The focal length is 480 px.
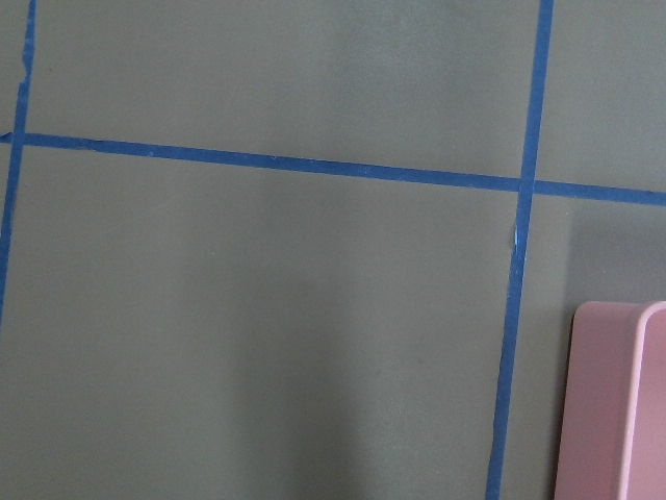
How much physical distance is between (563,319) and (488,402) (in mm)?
83

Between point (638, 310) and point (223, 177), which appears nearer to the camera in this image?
point (638, 310)

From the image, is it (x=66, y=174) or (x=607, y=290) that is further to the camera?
(x=66, y=174)

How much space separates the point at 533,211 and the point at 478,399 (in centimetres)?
14.6

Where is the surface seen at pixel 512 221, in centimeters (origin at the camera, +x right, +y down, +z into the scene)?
(13.3, -2.0, 36.0)

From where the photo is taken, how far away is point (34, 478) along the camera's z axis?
0.386 metres

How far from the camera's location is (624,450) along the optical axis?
0.835 ft

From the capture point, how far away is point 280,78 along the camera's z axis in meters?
0.374

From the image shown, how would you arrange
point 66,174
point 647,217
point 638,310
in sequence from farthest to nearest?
1. point 66,174
2. point 647,217
3. point 638,310

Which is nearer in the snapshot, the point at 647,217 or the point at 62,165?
the point at 647,217

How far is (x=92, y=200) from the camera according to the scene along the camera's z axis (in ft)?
1.261

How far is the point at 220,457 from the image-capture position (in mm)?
375

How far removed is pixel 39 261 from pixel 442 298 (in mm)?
322

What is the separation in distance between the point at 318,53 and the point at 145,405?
0.307 metres

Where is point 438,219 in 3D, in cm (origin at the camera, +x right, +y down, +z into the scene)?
(7.9, -2.2, 36.4)

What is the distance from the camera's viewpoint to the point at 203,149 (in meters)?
0.378

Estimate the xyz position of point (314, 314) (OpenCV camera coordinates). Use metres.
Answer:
(-0.015, 0.051, 0.371)

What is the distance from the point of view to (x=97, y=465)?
382 mm

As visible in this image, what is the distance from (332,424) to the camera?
0.369 metres

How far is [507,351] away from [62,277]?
1.154 ft

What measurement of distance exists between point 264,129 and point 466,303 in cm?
20.4

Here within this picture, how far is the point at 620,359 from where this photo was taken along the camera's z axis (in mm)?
271

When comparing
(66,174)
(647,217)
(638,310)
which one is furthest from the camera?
(66,174)
